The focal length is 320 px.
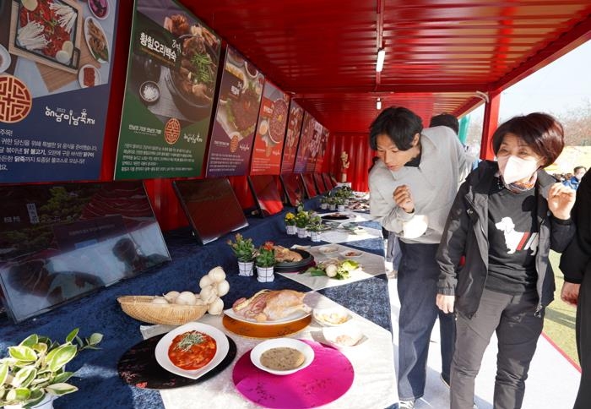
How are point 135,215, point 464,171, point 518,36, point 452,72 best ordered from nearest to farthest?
point 135,215
point 464,171
point 518,36
point 452,72

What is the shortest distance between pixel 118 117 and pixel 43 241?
88 centimetres

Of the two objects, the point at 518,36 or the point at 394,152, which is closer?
the point at 394,152

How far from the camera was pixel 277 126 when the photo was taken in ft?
14.0

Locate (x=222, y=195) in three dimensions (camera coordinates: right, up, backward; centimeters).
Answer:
(-55, 7, -239)

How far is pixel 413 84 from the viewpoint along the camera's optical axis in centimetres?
479

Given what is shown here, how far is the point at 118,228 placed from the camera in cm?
144

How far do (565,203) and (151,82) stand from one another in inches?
84.2

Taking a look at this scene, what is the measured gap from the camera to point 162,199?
221 cm

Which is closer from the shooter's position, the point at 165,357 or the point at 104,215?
the point at 165,357

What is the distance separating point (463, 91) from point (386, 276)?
4.03 m

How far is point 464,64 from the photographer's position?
386 cm

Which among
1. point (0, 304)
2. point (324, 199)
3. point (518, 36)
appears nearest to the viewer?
point (0, 304)

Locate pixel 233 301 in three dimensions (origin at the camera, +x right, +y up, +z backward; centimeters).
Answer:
(-31, -49, -159)

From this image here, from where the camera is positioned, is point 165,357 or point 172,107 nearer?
point 165,357

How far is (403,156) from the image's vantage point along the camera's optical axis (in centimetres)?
169

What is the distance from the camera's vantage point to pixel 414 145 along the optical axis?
1684 millimetres

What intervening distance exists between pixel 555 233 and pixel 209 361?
1490 mm

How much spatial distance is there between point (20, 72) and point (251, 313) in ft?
4.18

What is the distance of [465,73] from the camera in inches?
167

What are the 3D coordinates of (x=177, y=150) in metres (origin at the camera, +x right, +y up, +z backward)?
(-0.82, 0.37, -2.19)

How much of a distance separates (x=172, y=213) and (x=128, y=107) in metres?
0.84

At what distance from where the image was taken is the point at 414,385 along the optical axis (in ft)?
6.36
